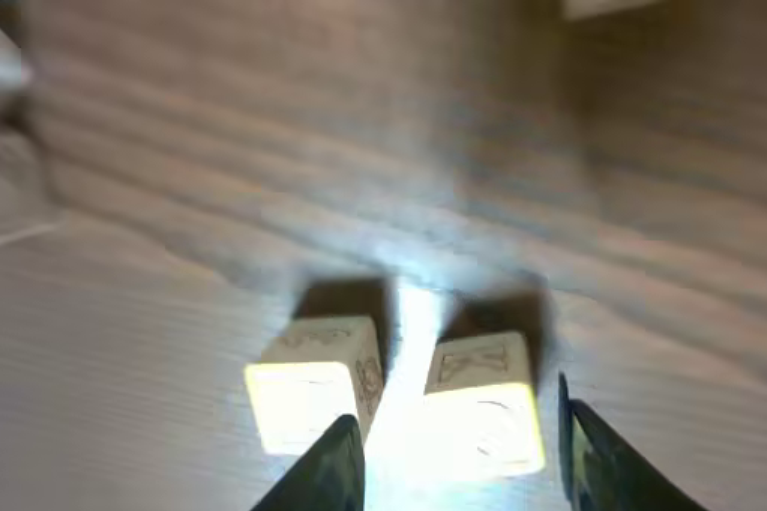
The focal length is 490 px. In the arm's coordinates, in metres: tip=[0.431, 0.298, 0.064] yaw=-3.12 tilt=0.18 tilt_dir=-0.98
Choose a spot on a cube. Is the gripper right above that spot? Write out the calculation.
Cube: at (478, 430)
Spot straight below the gripper: (469, 319)
Gap right in the picture ≈ 0.005 m
Gap up in the picture ≈ -0.021 m
Picture right, in the arm's axes = (cos(yaw), sin(yaw)) = (cos(-3.12), sin(-3.12)) = (-1.000, -0.022)
Picture up, in the arm's axes = (-sin(yaw), cos(yaw)) = (0.022, -1.000)
Move = gap right × picture right + gap up × picture up = 0.005 × (-1.000, -0.022) + (-0.021) × (0.022, -1.000) = (-0.005, 0.021) m
Target = tip + move = (0.431, 0.298) + (-0.005, 0.021) = (0.426, 0.319) m
Distance to move = √((-0.005)² + 0.021²) = 0.022 m
Lined up (within 0.02 m)? 0.022 ≥ 0.02, so no
